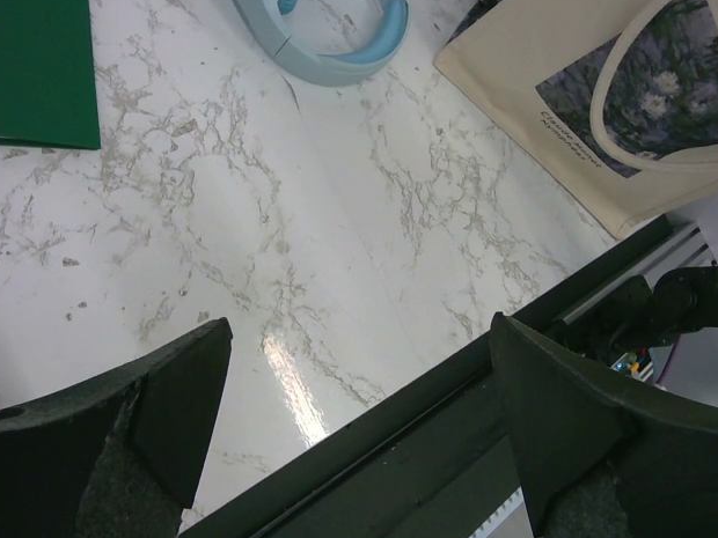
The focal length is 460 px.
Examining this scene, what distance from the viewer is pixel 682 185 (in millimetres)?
530

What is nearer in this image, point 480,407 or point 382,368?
point 382,368

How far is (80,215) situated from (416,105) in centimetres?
36.4

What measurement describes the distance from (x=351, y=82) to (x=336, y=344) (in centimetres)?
27.5

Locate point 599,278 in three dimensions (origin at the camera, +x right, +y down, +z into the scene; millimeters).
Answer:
(324, 12, 605)

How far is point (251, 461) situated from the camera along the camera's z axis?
0.36m

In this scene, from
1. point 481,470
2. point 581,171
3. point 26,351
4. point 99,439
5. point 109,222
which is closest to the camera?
point 99,439

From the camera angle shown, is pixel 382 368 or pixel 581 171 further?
pixel 581 171

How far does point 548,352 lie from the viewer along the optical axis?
10.6 cm

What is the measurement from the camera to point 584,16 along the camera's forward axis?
17.02 inches

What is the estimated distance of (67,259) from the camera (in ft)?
1.11

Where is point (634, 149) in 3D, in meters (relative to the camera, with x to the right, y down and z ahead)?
(0.302, -0.131, 0.490)

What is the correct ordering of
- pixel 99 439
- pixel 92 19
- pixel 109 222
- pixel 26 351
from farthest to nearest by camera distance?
pixel 92 19 > pixel 109 222 > pixel 26 351 > pixel 99 439

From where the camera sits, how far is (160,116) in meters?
0.39

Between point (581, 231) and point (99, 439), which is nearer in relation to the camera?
point (99, 439)

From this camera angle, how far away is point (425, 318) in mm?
463

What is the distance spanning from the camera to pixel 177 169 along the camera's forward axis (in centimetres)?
38.8

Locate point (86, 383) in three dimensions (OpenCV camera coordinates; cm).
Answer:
(-5.7, 2.4, 9.4)

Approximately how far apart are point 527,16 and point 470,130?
133 mm

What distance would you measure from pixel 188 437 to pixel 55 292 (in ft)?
0.92

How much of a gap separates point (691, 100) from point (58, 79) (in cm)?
54.6

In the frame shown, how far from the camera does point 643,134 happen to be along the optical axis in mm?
467

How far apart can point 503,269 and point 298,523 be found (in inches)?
13.40
